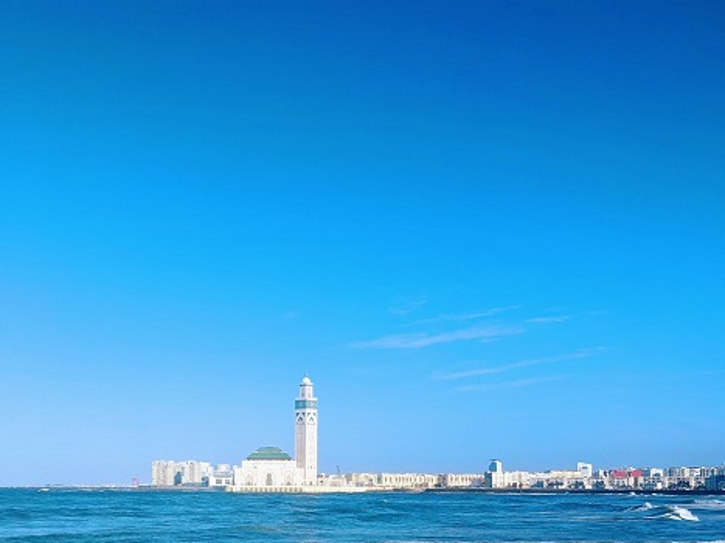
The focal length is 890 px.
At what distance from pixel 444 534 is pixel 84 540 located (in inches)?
707

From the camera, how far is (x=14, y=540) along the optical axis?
43445 millimetres

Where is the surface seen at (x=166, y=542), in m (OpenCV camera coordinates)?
(-9.18, 12.77, 41.97)

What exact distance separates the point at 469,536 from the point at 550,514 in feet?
120

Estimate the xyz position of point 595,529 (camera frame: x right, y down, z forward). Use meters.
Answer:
(13.64, 15.19, 51.43)

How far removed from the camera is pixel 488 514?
257 feet

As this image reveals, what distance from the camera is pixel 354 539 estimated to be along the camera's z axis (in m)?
43.2

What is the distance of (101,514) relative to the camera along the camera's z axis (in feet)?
257

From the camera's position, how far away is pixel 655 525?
57211 millimetres

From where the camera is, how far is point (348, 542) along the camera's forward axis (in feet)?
133

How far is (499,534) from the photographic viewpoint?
45.6 meters

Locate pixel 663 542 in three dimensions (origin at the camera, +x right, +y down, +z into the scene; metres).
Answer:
(13.82, 12.47, 40.16)

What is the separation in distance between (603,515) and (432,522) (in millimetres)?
21585

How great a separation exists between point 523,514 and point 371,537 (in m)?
36.9

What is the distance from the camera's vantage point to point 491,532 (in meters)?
47.1

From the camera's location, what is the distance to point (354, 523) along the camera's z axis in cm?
5946
